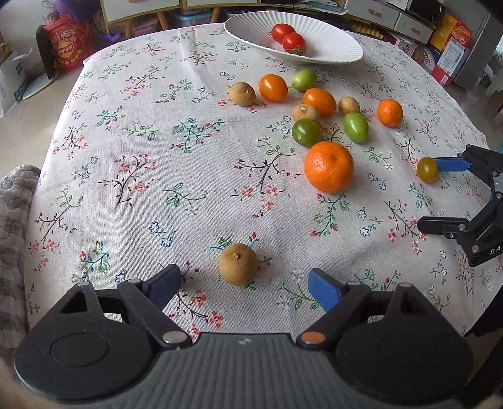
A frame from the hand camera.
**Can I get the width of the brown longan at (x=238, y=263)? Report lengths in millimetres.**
about 26 mm

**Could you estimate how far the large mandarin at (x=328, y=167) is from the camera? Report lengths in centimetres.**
about 16.1 cm

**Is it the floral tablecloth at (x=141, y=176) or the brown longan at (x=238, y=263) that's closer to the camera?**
the brown longan

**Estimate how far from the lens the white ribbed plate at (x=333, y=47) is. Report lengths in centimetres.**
about 27.7 cm

